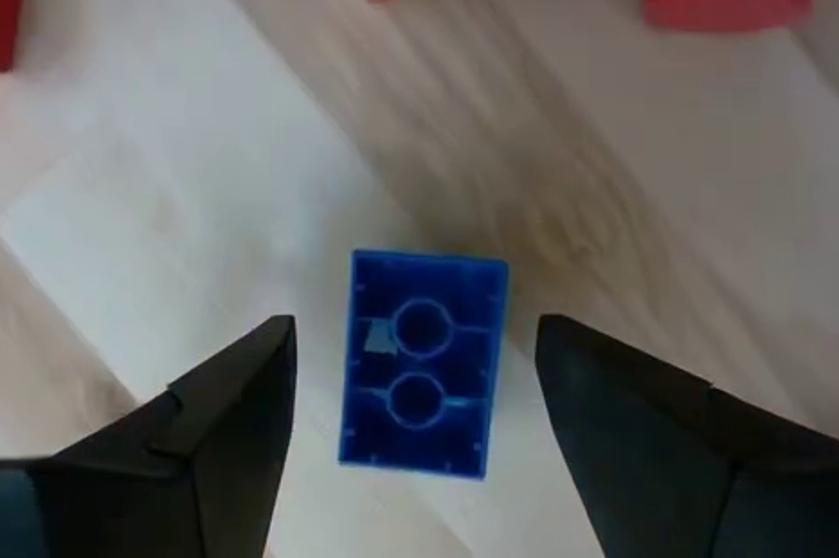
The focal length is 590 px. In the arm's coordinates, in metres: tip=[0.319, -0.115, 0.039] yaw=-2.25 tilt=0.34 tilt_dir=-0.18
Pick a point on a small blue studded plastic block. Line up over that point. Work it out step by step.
Small blue studded plastic block: pixel (425, 303)
Spot straight below the gripper: (420, 331)
Gap right in the image ≈ 0.001 m
Gap up in the image ≈ 0.006 m
Image right, in the arm's axes = (cos(yaw), sin(yaw)) = (cos(-2.25), sin(-2.25)) = (-0.628, -0.778)
Image up, in the arm's axes = (-sin(yaw), cos(yaw)) = (0.778, -0.628)
Move = gap right · image right + gap up · image up = 0.001 · (-0.628, -0.778) + 0.006 · (0.778, -0.628) = (0.004, -0.005) m
Goal = tip + move = (0.319, -0.115) + (0.004, -0.005) = (0.323, -0.120) m
Length of the move = √(0.004² + (-0.005)²) = 0.006 m
Lined up to begin with (within 0.02 m)? 0.006 < 0.02, so yes
